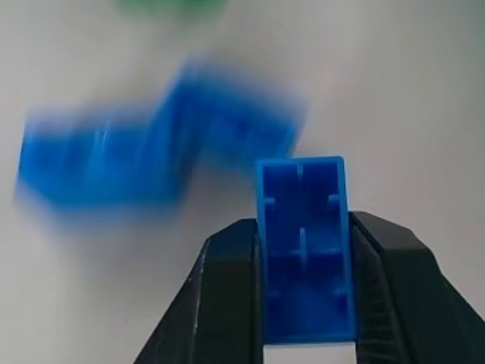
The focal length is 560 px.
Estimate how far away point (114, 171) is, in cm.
11.9
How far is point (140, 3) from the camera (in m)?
0.165
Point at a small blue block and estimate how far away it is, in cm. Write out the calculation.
Position in the image: (305, 248)
Endpoints: (299, 158), (310, 342)
Span in pixels = √((310 - 299)² + (342 - 158)²) = 184 px
Actual span ≈ 3.1 cm
Distance from the camera = focal length · actual span / span in pixels = 560 · 3.1 / 184 = 9.4 cm
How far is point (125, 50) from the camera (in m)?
0.159
